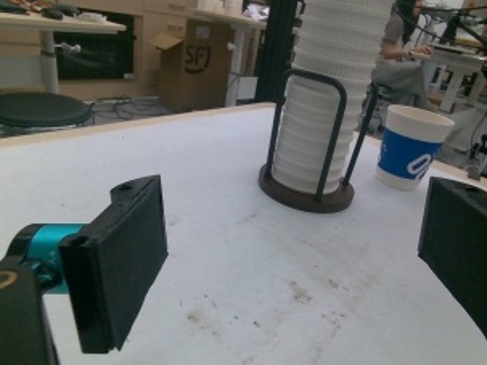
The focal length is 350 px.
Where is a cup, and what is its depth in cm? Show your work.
Location: (417, 127)
Opposite edges: (381, 142), (434, 155)
Span in pixels = sqrt((434 - 381)^2 + (155 - 142)^2) = 55 px
True span ≈ 6.5 cm
Depth = focal length * true span / span in pixels = 350 * 6.5 / 55 = 41.4 cm
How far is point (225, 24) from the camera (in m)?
2.59
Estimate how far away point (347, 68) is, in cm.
30.8
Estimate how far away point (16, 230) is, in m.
0.25
